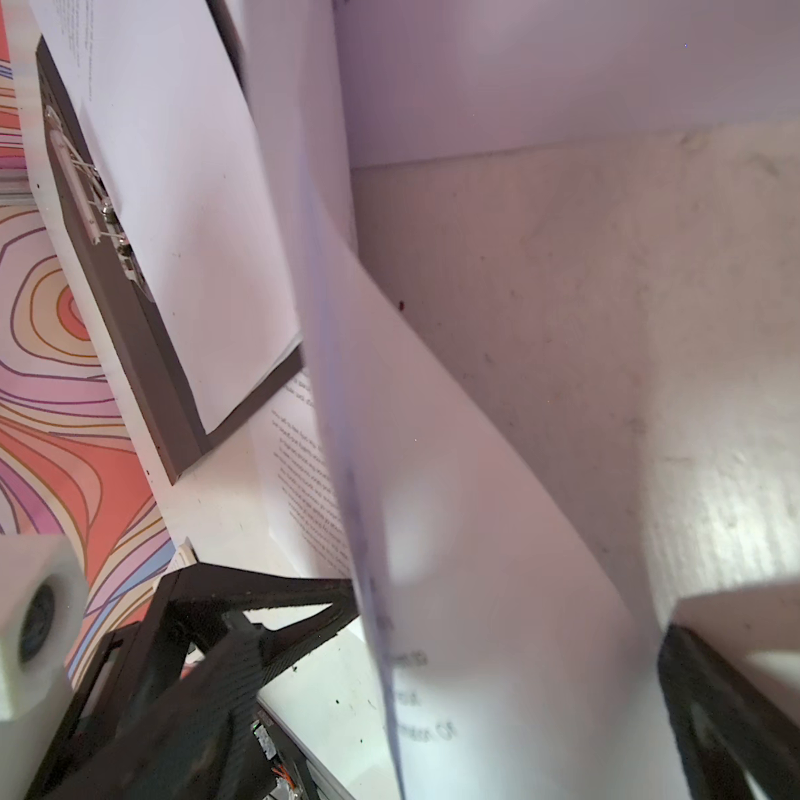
Input: How far forward, along the gripper's axis, is the sheet at pixel [142, 62] from the tips of the jaws, in cm? Just the number.
Output: 19
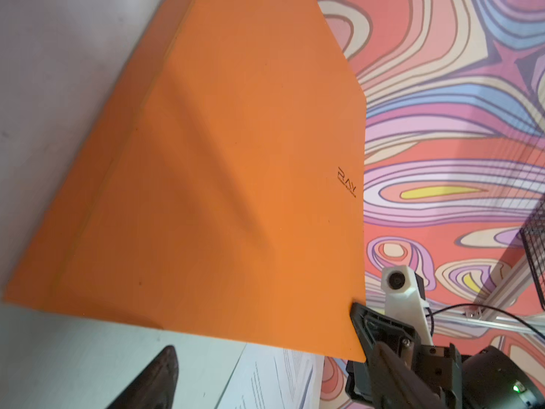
Input: How far forward, along the gripper's axis, is the orange cover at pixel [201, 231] from the tips of the jaws, in cm? Just the number.
Output: 4
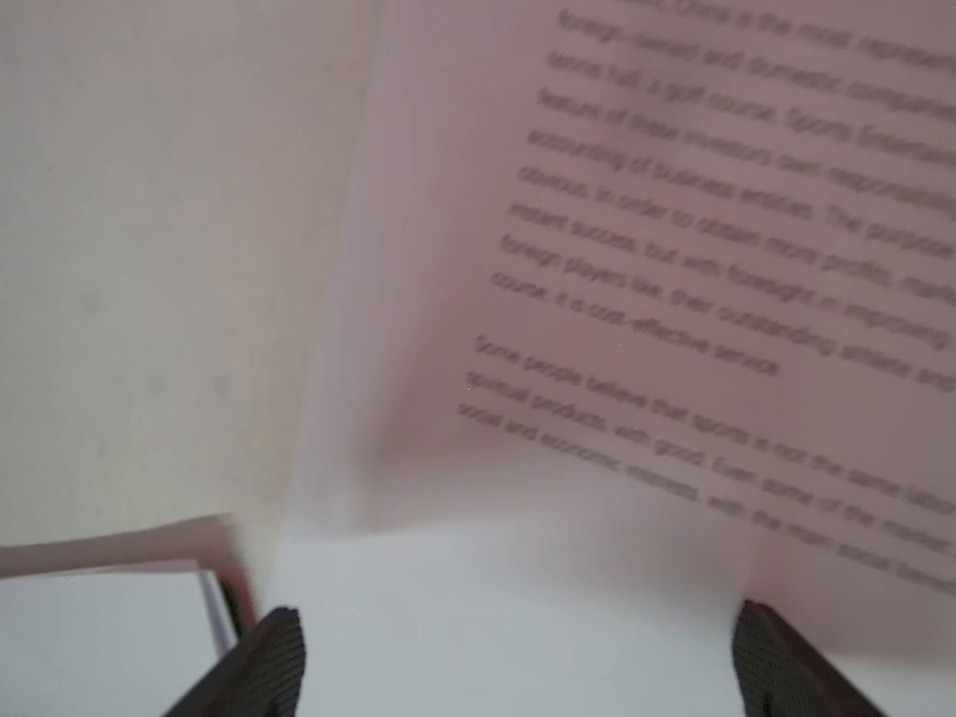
Input: How far forward, along the gripper's axis, is the sheet at pixel [802, 290] from the tips of the jaws, in cm? Just the number.
Output: 2
